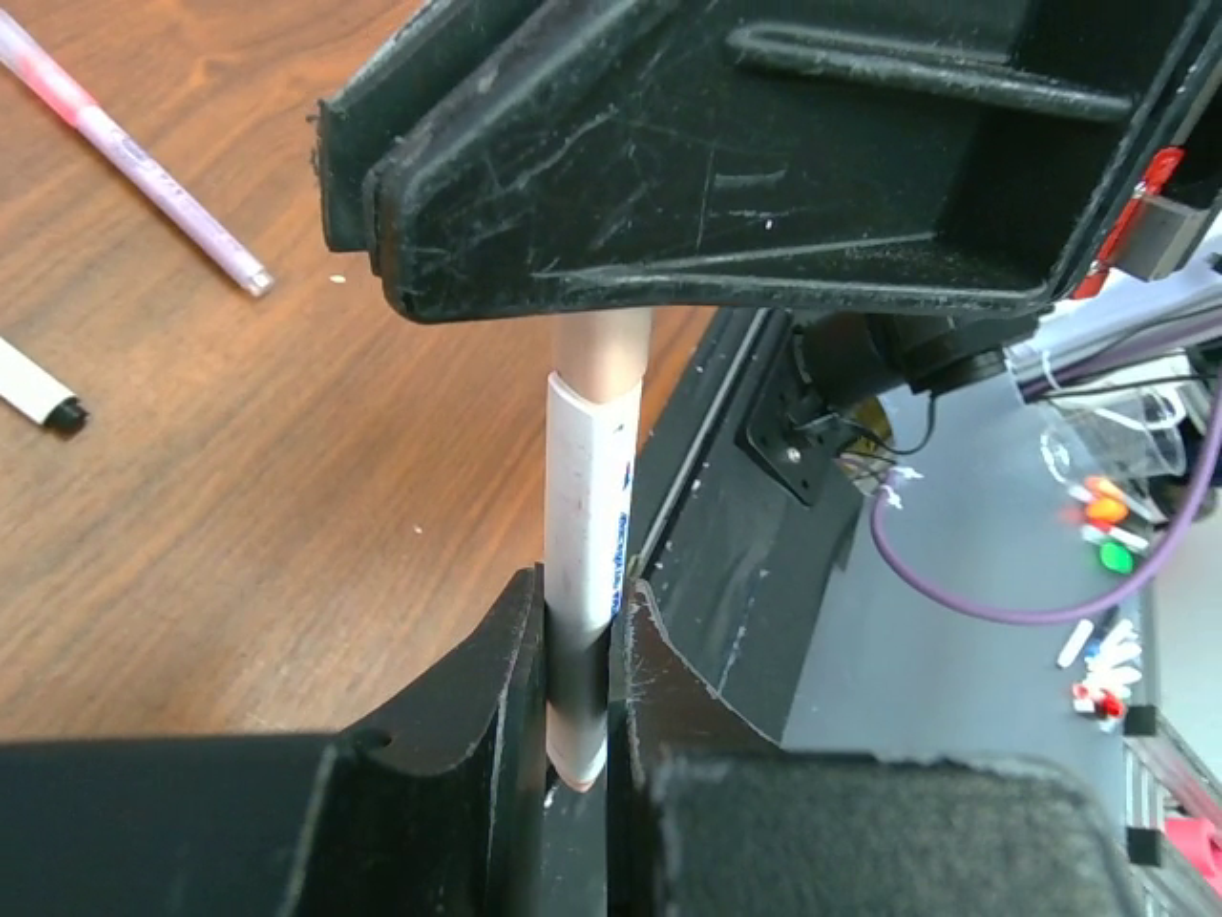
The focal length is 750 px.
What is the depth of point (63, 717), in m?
0.216
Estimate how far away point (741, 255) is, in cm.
7.9
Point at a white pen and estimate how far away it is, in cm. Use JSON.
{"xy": [31, 390], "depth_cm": 22.7}
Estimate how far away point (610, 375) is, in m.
0.096
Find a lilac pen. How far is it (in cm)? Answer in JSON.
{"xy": [96, 132], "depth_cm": 25.9}
